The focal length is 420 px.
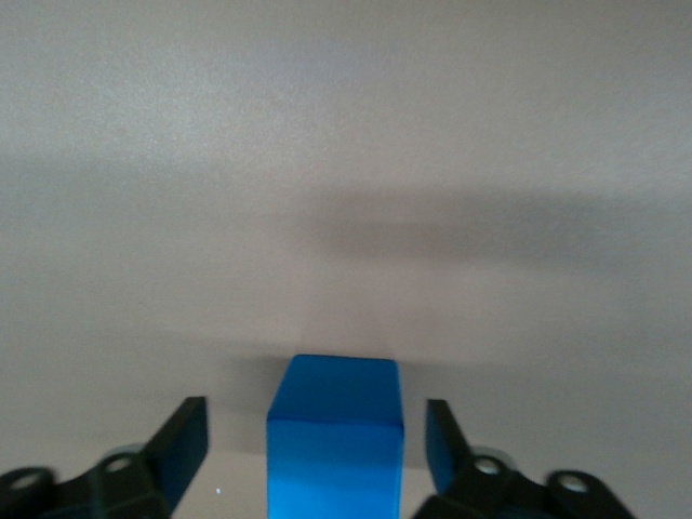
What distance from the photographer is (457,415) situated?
0.656 ft

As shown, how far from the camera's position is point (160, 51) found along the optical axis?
0.170m

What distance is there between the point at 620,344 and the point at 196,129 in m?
0.209

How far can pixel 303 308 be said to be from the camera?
192 millimetres

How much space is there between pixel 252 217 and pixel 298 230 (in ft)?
0.069

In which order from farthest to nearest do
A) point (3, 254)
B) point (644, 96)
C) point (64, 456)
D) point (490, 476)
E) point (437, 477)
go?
point (64, 456), point (3, 254), point (644, 96), point (437, 477), point (490, 476)

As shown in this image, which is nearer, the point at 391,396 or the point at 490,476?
the point at 490,476

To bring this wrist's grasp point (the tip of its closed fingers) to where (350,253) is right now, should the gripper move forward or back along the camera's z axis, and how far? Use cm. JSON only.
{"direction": "forward", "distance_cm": 2.1}

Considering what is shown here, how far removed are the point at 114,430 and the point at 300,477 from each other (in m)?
0.118

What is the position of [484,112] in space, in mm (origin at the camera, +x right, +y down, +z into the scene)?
(55, -60, 169)

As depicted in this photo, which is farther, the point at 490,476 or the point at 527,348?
the point at 527,348

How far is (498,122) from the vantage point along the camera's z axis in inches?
6.67

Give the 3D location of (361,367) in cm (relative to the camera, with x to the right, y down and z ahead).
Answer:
(0.6, 4.7, 18.8)

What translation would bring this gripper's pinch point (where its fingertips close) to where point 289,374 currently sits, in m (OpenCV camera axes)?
(-0.015, -0.011, 0.014)

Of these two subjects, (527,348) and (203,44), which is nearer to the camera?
(203,44)

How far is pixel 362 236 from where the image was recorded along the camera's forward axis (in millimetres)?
183

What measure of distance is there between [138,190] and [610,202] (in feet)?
0.664

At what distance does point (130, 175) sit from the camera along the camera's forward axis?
0.598ft

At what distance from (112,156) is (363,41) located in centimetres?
11.7

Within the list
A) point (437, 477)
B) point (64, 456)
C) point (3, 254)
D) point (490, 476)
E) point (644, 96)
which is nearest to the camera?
point (490, 476)

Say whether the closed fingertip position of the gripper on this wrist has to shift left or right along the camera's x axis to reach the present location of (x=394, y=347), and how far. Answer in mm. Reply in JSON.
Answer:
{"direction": "right", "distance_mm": 32}

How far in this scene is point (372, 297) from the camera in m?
0.189

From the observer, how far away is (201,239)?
18.7 centimetres

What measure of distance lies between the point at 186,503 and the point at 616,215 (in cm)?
25.2

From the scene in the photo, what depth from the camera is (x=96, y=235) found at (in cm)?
18.9

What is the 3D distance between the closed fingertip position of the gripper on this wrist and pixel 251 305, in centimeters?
5.9

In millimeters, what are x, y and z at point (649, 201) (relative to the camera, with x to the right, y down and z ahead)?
(125, -25, 173)
